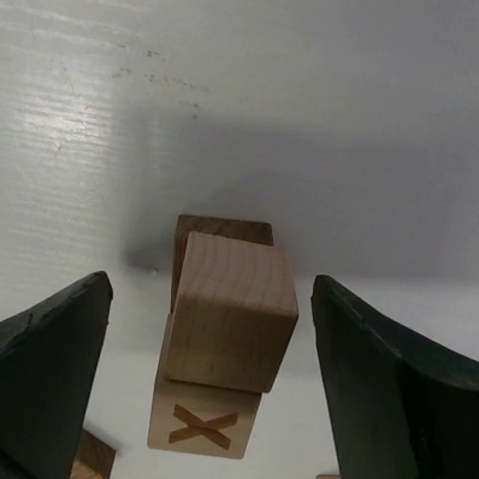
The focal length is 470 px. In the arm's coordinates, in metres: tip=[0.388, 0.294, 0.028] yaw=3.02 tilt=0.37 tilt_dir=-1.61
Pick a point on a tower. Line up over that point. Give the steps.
Tower: pixel (229, 314)
Going straight down, the gripper lands at: (209, 285)
Gap right in the image ≈ 0.007 m
Gap up in the image ≈ 0.014 m (measured in the arm's xy plane; from this camera angle, the point appears below the landing spot)
Image right, in the arm's axes = (cos(yaw), sin(yaw)) = (cos(3.02), sin(3.02)) = (-0.993, 0.121)
Image up, in the arm's axes = (-sin(yaw), cos(yaw)) = (-0.121, -0.993)
Move = gap right · image right + gap up · image up = 0.007 · (-0.993, 0.121) + 0.014 · (-0.121, -0.993) = (-0.009, -0.013) m
New position = tip + move = (0.388, 0.294) + (-0.009, -0.013) = (0.379, 0.281) m
Distance to move = √((-0.009)² + (-0.013)²) = 0.016 m
Lined up already (within 0.02 m)? 0.016 < 0.02, so yes
